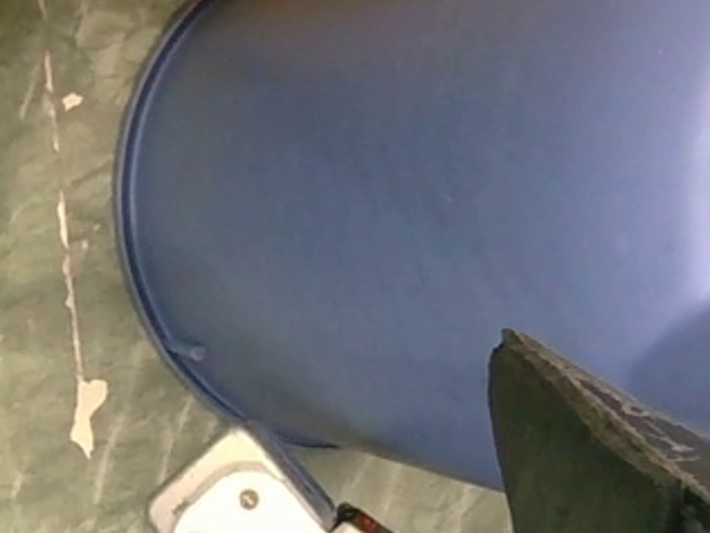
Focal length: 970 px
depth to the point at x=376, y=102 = 288 mm
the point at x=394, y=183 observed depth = 277 mm
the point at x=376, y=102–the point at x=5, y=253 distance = 184 mm
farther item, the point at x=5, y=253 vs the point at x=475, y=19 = the point at x=5, y=253
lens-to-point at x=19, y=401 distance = 394 mm
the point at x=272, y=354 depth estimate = 353 mm
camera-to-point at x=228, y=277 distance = 358 mm
